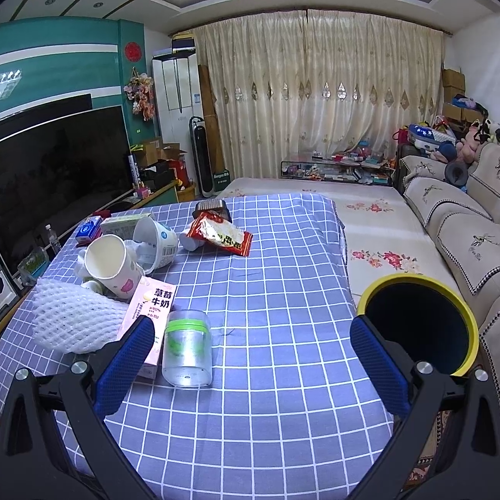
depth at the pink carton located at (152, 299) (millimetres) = 268
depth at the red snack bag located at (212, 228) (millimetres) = 410
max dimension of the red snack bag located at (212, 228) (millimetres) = 110
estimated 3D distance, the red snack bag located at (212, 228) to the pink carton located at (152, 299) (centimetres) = 18.2
